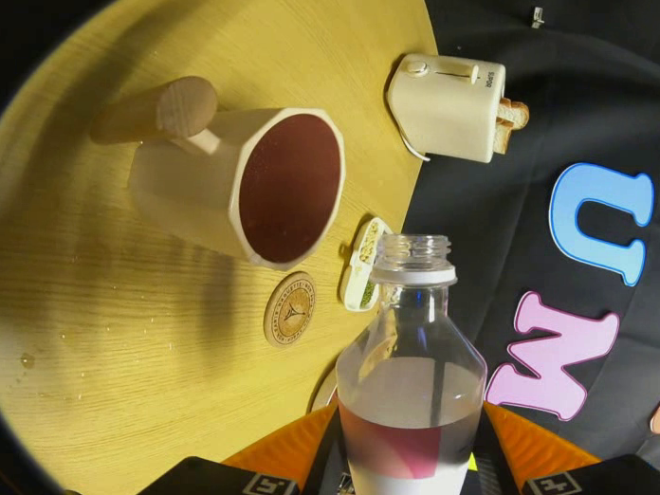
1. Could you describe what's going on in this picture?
The view is turned sideways and shows a pale wooden table with a faceted mug, a toaster with bread in it, a small divided dish and a round wooden disc. A clear bottle of liquid is held between the gripper's orange-and-black fingers. Behind the table is a dark cloth with a blue letter U and a pink letter M on it.
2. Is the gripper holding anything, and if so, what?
Yes, a clear bottle with liquid inside
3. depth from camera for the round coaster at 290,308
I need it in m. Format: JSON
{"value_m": 0.298}
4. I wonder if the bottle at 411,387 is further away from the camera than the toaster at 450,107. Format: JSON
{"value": false}
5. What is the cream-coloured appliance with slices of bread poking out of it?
A toaster
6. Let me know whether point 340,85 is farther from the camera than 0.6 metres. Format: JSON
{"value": false}
